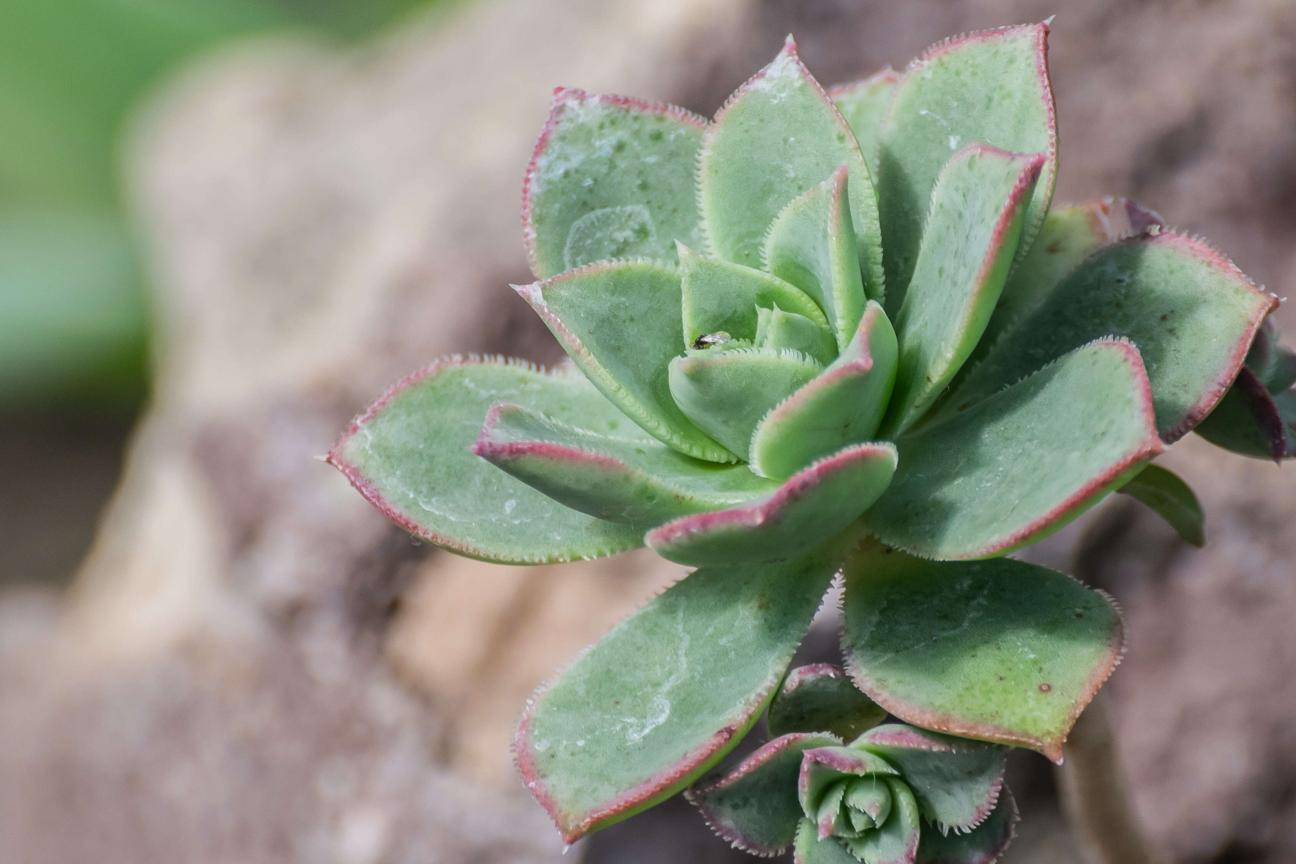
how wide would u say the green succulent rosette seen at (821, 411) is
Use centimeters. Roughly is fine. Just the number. 7
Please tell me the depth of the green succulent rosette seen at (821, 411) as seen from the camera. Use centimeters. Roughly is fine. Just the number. 20
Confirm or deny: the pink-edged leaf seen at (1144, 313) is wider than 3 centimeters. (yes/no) no
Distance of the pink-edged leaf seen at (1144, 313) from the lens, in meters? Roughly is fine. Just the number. 0.21
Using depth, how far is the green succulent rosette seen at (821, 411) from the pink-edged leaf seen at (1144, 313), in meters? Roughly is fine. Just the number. 0.03
